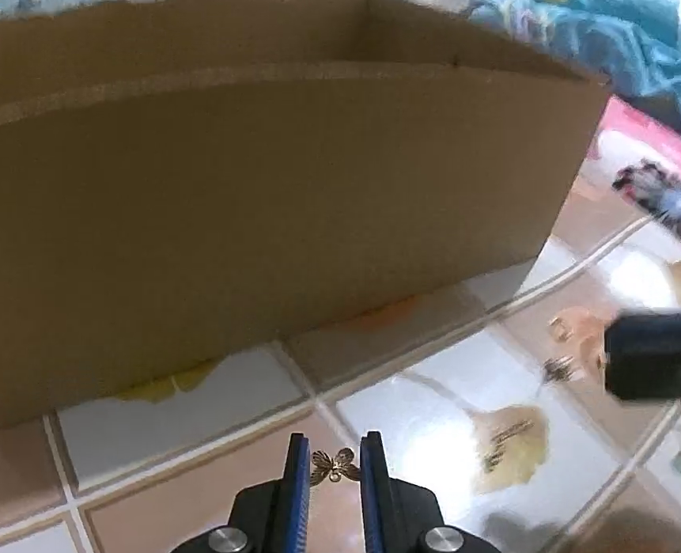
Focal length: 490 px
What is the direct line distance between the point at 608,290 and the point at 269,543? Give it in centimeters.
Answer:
25.5 cm
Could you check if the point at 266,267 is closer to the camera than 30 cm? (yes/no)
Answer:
yes
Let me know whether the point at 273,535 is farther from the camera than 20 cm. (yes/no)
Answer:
no
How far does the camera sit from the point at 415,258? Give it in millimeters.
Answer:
209 mm
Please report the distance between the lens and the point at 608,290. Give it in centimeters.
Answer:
25.9 cm
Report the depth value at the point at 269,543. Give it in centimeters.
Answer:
7.6 cm
